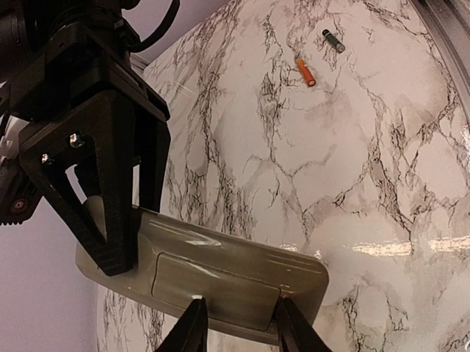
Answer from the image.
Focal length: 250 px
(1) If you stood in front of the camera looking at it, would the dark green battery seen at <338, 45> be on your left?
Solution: yes
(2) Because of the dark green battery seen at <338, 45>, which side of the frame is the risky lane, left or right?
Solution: right
